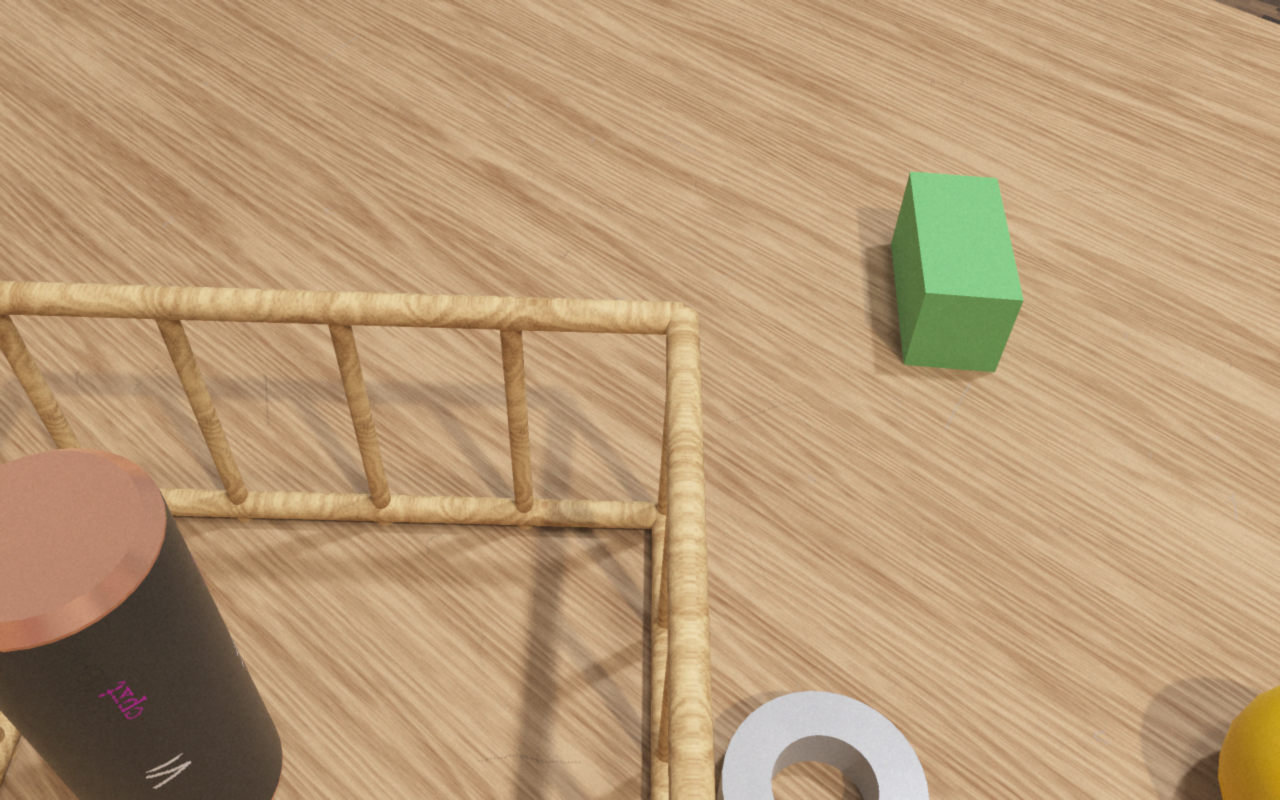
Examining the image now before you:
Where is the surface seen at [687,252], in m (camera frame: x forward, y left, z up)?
(0.512, -0.022, 0.068)

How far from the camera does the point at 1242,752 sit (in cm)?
31.9

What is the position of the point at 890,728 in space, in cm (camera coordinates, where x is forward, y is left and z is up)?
(33.9, -7.7, -10.1)

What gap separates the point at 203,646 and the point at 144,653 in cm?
2.3

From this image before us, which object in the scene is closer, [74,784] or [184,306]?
[74,784]

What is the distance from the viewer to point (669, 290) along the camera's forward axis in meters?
0.494

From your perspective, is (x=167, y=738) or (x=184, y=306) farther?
(x=184, y=306)

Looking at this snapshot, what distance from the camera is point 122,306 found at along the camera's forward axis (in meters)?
0.322

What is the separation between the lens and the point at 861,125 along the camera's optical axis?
0.584m

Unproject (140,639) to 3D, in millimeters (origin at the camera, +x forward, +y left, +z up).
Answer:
(246, 111, -53)

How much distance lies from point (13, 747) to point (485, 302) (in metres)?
0.200

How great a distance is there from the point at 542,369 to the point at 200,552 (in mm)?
149

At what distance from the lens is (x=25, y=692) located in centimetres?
24.0

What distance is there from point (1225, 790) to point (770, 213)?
0.311m

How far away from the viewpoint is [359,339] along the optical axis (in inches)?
18.43

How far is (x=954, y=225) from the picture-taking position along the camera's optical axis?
46.5 centimetres

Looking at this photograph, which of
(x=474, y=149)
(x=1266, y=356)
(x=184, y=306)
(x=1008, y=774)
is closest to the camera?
(x=184, y=306)

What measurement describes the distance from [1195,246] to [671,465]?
0.361 meters

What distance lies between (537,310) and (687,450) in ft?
0.220

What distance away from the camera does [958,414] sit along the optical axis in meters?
0.451

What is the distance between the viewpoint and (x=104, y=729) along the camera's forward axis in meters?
0.258

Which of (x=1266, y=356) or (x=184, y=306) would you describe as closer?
(x=184, y=306)

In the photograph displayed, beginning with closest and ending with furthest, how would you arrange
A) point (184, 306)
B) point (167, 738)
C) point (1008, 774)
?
point (167, 738) → point (184, 306) → point (1008, 774)
